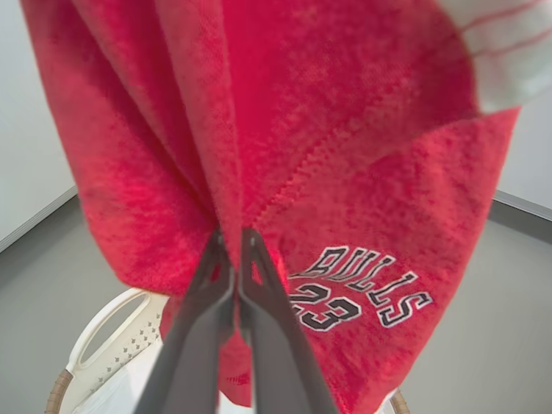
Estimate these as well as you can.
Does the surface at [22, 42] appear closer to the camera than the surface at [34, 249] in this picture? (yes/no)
Yes
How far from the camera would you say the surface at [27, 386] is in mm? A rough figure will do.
~435 mm
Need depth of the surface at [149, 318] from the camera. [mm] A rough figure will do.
~404 mm
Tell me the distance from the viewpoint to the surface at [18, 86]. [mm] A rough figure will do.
~434 mm
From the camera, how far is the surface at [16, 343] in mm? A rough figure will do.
~473 mm
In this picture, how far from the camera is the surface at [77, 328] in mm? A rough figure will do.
~495 mm
